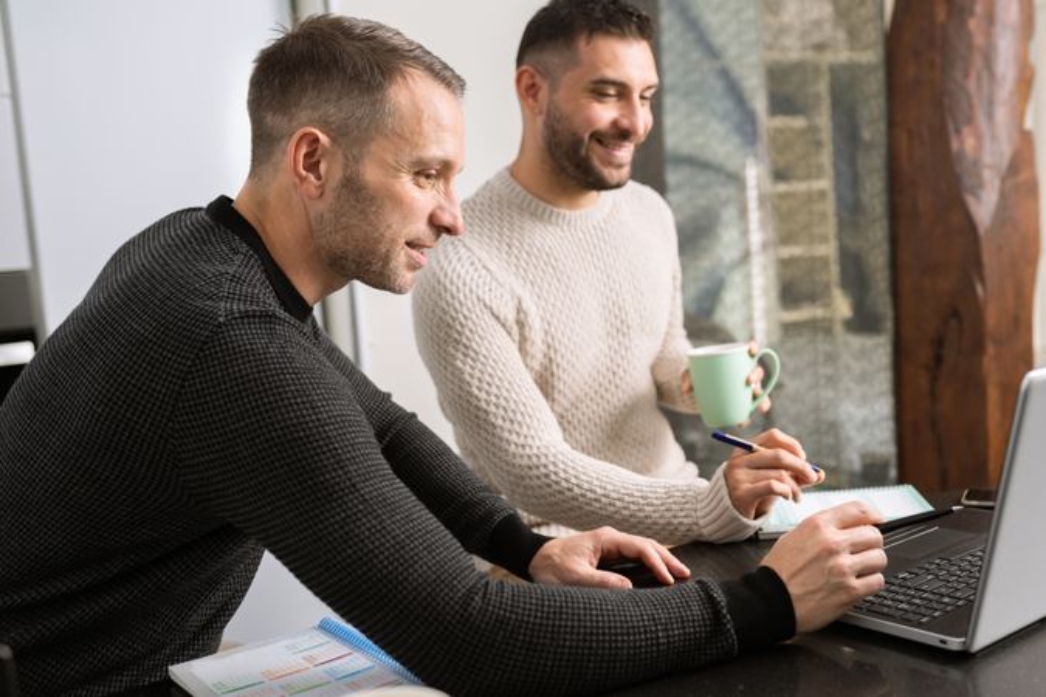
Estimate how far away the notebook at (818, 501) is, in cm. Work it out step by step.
Endpoints: (759, 529), (934, 507)
True size ≈ 23.0 cm
Size in pixels = √((934 - 759)² + (529 - 507)²) = 176 px
Focal length ≈ 1090 px
Distance = focal length × true size / size in pixels = 1090 × 23.0 / 176 = 142.4 cm
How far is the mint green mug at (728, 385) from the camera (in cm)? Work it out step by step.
Endpoints: (687, 371), (780, 371)
True size ≈ 13.7 cm
Size in pixels = 780 - 687 = 93 px
Distance = focal length × true size / size in pixels = 1090 × 13.7 / 93 = 160.6 cm
